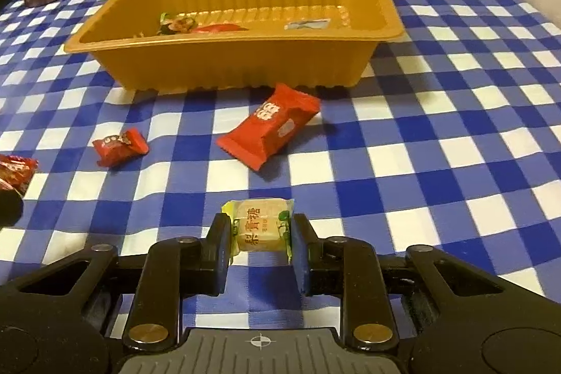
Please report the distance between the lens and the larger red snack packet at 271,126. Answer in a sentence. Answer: The larger red snack packet at 271,126 sits about 0.251 m away.
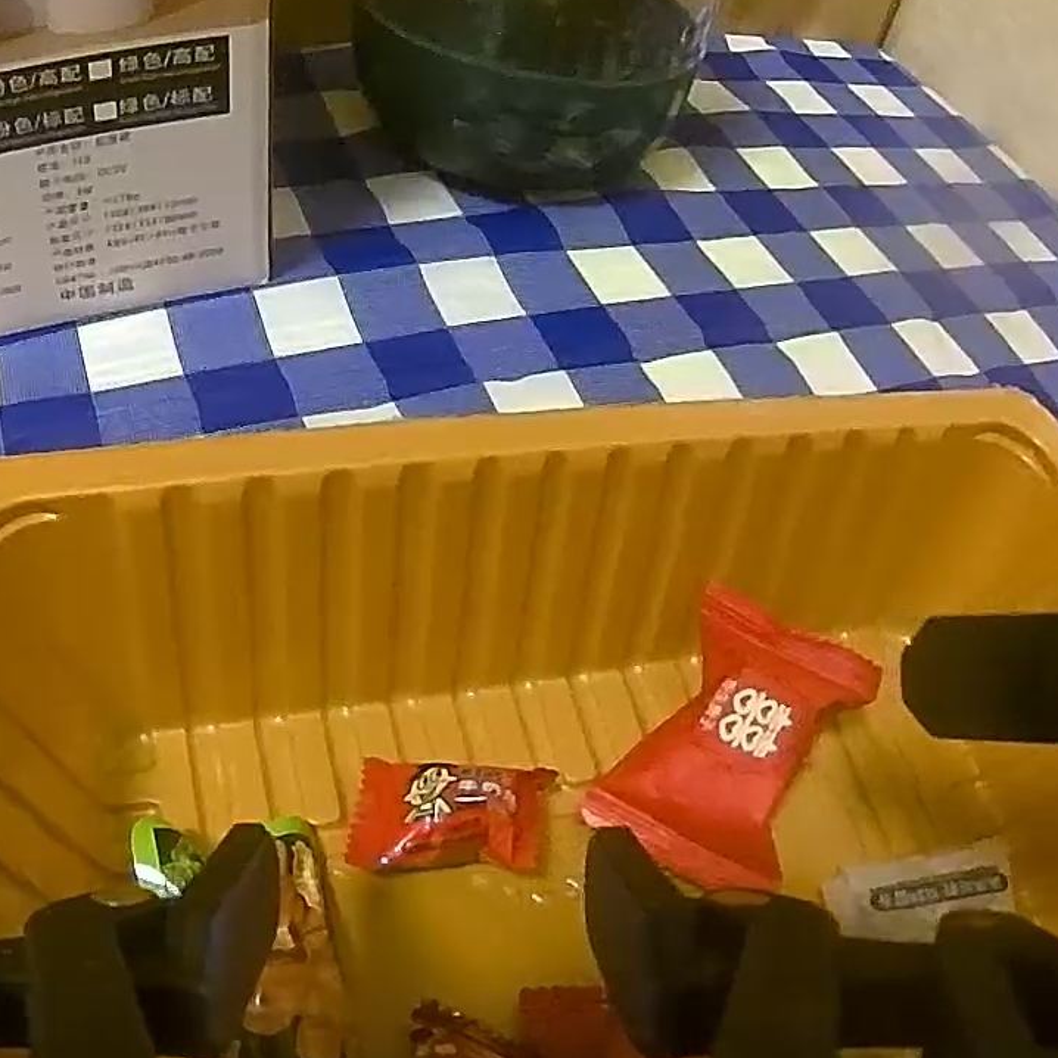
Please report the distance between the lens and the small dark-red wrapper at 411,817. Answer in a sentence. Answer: The small dark-red wrapper at 411,817 sits about 0.230 m away.
